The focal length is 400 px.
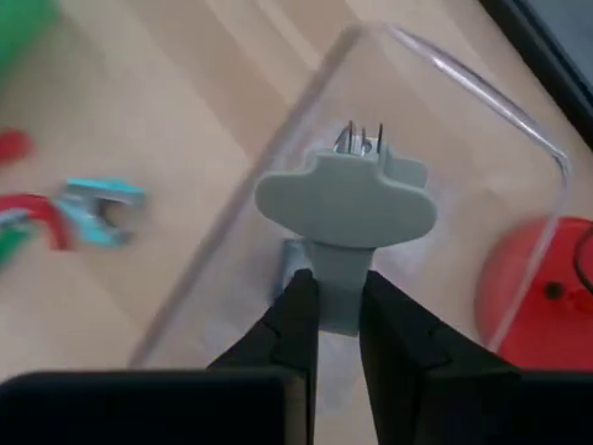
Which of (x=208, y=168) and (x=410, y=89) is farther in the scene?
(x=410, y=89)

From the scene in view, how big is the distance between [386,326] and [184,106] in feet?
0.87

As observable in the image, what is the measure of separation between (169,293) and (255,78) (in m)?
0.17

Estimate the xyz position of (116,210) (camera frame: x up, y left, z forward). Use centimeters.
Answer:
(0.8, 12.8, 28.6)

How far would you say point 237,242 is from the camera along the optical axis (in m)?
0.30

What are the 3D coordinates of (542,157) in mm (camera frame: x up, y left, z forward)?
(56, -213, 340)

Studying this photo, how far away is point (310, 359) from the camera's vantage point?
0.210 feet

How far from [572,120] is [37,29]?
430mm

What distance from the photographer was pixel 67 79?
0.29m

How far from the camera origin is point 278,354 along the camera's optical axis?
62 millimetres

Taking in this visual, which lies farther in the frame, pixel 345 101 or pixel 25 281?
pixel 345 101

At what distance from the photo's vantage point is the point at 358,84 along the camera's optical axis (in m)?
0.32

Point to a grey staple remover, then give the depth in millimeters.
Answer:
(344, 213), 90 millimeters

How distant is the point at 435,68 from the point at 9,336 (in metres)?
0.38

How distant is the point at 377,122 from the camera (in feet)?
1.05

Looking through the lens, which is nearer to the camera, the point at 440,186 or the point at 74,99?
the point at 74,99

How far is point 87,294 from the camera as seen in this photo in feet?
0.92

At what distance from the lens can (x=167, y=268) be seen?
11.34 inches
